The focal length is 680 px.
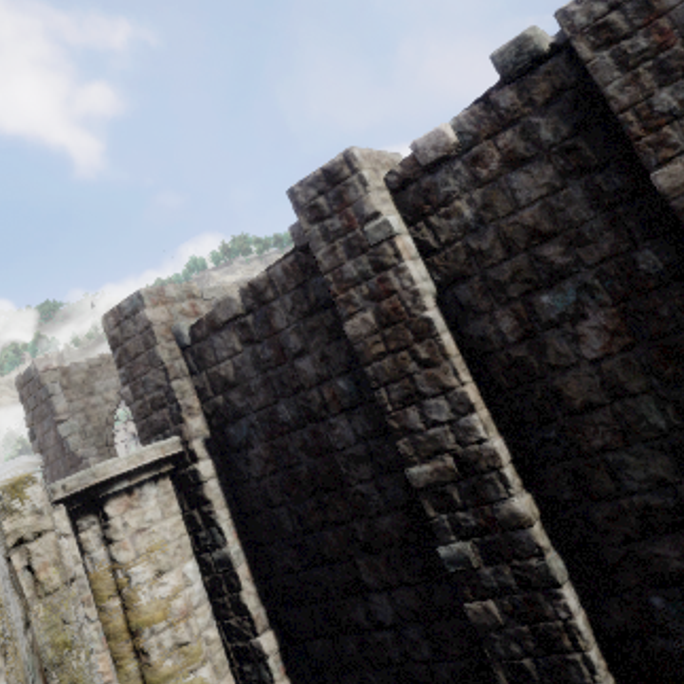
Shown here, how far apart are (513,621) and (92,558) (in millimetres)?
5783

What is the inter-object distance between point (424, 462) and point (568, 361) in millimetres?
2196

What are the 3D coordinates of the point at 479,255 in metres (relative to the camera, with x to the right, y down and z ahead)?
(1.69, -1.09, 8.28)

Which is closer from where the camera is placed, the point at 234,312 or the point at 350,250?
the point at 350,250

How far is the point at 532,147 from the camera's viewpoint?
7639 millimetres

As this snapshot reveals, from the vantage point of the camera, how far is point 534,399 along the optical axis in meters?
8.23

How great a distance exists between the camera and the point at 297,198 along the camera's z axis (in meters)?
9.27

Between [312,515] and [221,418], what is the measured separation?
218 centimetres

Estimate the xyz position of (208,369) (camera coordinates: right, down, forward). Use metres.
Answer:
(-2.21, 0.38, 11.51)

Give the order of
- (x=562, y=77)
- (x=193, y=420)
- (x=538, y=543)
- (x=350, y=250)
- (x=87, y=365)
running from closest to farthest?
1. (x=562, y=77)
2. (x=538, y=543)
3. (x=350, y=250)
4. (x=193, y=420)
5. (x=87, y=365)

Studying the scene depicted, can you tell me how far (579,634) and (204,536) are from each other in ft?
19.3

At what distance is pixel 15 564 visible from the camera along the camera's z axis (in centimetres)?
486

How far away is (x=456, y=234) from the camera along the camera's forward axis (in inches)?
331

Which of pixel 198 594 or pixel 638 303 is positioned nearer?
pixel 638 303

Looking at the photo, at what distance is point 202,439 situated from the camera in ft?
37.8

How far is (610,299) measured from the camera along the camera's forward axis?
7.49 metres

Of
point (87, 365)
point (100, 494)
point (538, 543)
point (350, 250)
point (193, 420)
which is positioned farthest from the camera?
point (87, 365)

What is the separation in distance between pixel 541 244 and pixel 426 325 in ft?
5.54

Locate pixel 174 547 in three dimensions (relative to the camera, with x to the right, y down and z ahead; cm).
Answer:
(-247, 292, 1081)

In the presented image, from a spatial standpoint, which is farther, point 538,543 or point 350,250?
point 350,250

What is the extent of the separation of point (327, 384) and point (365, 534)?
6.86ft

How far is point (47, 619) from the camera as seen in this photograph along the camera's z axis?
4760mm

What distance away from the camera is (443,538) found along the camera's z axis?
29.0 feet
